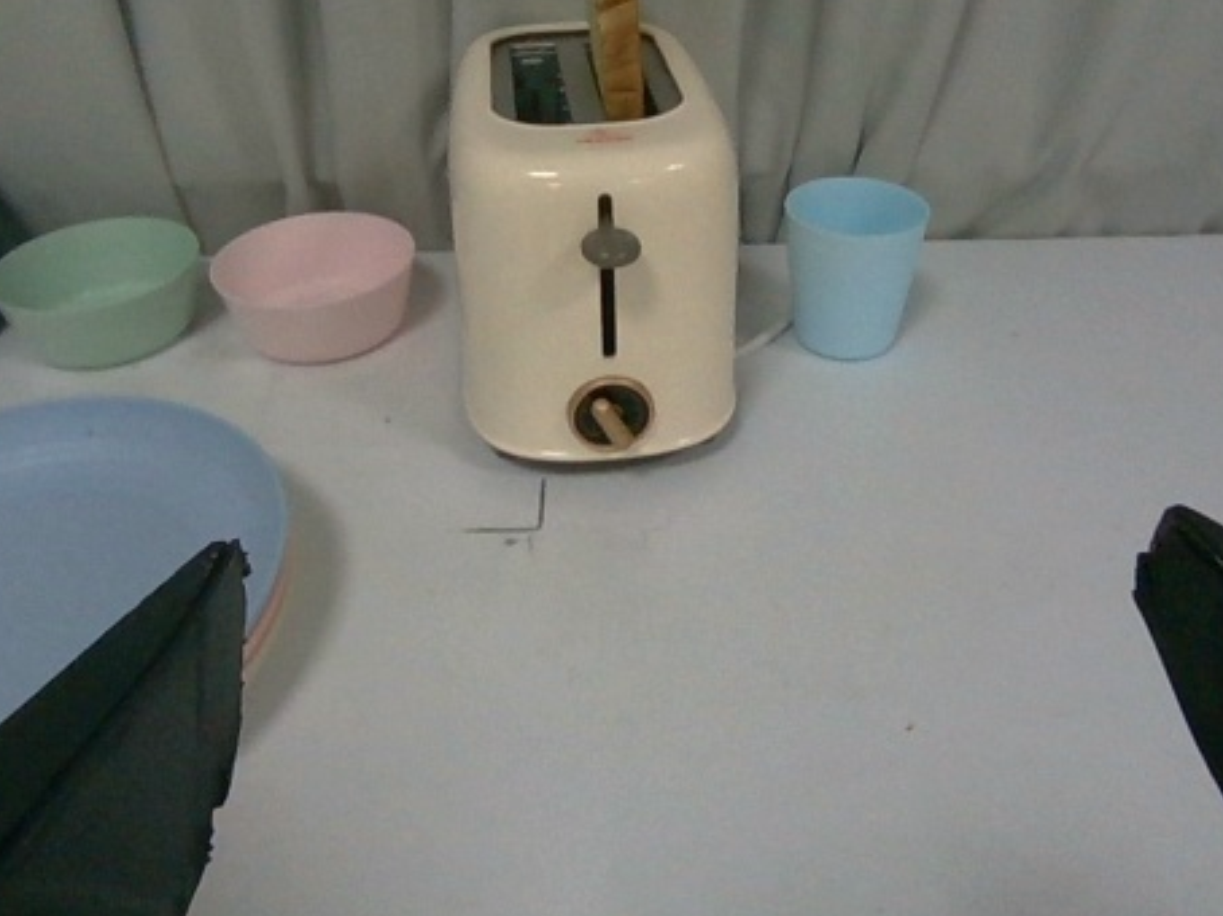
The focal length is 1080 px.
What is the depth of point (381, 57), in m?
0.622
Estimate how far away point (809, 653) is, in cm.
41.2
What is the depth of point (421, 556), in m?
0.466
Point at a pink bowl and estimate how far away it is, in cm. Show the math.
Pixel: (313, 281)
Endpoints: (216, 288), (408, 288)
Size in the image = 408 − 216 = 192 px
Physical size ≈ 11.2 cm
Distance = focal length × physical size / size in the image = 1080 × 11.2 / 192 = 63.0 cm
